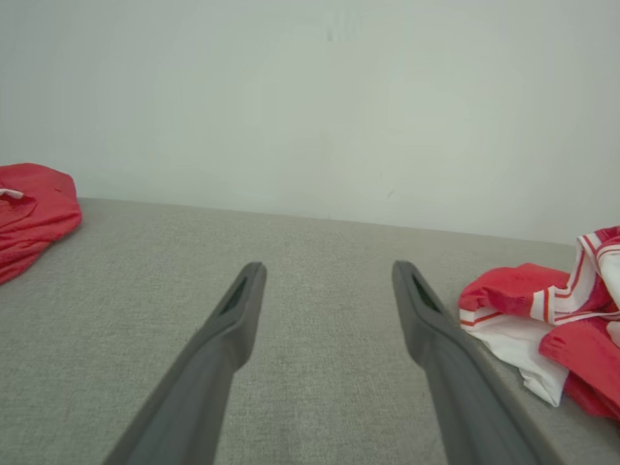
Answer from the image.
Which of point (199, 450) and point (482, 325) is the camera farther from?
Point (482, 325) is the farther one.

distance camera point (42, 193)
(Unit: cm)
32.8 centimeters or so.

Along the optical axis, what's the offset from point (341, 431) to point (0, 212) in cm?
by 9.1 centimeters

